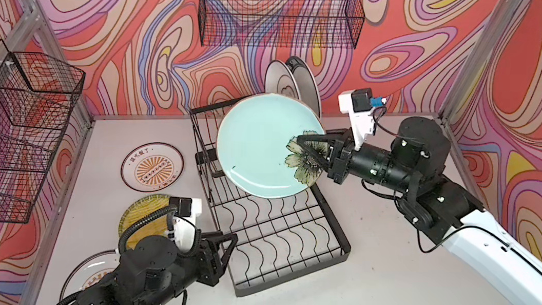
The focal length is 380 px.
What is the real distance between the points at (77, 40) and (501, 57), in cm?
115.9
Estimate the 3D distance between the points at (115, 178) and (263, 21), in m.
0.61
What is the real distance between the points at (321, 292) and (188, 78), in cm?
71.5
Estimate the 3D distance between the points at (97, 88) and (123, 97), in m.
0.08
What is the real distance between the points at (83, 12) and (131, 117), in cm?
38.0
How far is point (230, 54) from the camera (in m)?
1.10
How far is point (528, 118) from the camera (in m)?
0.90
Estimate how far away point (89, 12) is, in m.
0.99
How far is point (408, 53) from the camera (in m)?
1.10
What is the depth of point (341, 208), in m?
1.01
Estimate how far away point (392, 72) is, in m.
1.15
